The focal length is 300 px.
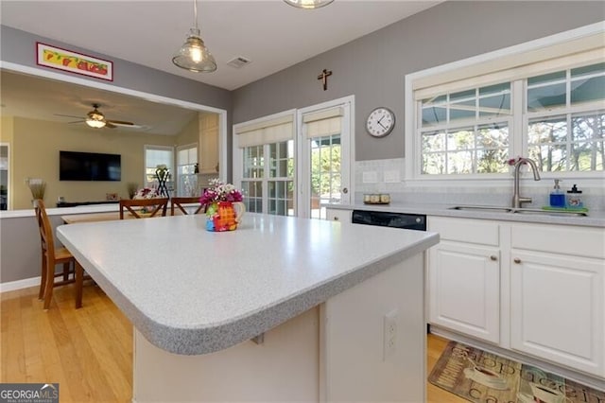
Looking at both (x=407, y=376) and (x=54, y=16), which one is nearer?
(x=407, y=376)

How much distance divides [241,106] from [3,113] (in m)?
5.01

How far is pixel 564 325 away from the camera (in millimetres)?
1581

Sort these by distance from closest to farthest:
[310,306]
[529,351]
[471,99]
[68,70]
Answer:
1. [310,306]
2. [529,351]
3. [471,99]
4. [68,70]

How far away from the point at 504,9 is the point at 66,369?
379cm

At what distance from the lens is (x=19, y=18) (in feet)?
8.79

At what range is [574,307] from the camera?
1.55m

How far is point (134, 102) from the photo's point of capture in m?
5.25

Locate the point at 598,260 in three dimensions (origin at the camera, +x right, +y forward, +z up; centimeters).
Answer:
(148, 148, -29)

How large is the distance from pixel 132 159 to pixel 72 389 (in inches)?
262

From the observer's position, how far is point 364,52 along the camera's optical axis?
3020 millimetres

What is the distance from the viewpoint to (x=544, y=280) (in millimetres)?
1628

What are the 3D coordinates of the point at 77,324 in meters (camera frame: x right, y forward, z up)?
(-1.76, 2.31, -0.96)

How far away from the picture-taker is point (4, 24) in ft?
9.07

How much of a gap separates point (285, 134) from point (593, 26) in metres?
2.84

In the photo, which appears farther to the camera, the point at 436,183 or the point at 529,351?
the point at 436,183

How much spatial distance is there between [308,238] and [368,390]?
1.68 ft

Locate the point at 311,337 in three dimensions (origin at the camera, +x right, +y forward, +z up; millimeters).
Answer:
(21, 690, -316)

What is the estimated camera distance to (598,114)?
1920mm

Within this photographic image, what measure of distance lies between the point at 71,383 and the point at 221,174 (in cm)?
323

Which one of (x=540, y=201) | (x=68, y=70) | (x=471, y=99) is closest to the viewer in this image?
(x=540, y=201)

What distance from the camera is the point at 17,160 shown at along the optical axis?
19.4 feet

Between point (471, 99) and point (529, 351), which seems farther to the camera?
point (471, 99)
